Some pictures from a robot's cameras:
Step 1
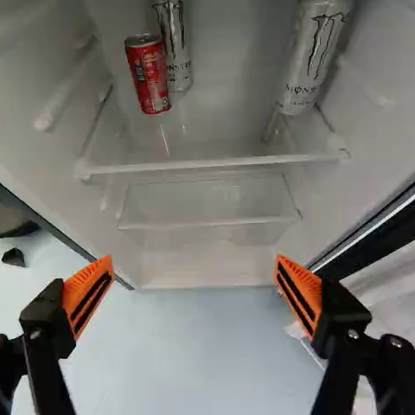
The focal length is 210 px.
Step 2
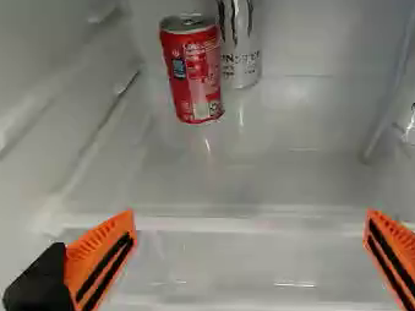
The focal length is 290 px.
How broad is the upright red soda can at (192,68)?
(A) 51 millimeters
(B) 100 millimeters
(A)
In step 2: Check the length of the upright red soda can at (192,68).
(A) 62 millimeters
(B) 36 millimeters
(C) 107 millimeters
(C)
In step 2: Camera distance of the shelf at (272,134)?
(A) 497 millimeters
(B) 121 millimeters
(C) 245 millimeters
(A)
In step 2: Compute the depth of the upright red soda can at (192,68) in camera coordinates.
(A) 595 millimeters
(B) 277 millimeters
(B)
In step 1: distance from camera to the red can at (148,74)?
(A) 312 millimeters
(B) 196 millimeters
(A)
